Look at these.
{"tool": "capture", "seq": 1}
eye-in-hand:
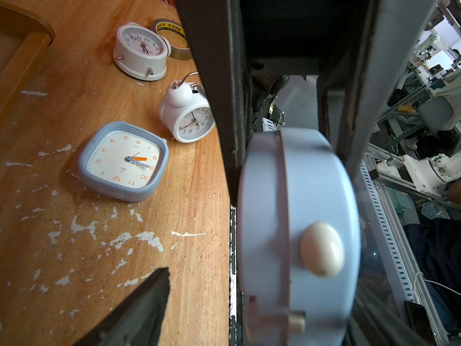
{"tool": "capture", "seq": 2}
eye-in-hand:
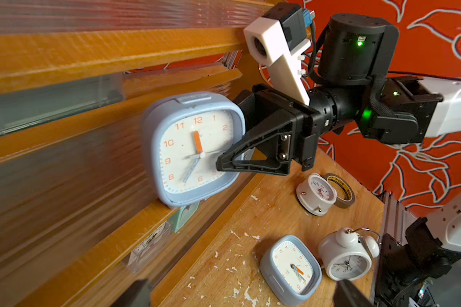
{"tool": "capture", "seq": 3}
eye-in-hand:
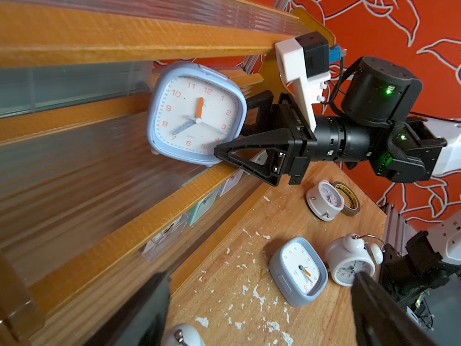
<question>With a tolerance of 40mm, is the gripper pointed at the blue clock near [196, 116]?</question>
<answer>no</answer>
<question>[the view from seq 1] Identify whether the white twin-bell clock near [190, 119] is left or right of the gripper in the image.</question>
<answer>Left.</answer>
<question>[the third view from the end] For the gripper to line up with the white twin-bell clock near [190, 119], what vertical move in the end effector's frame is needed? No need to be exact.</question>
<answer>7mm up.</answer>
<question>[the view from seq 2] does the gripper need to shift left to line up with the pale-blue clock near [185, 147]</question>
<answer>yes</answer>
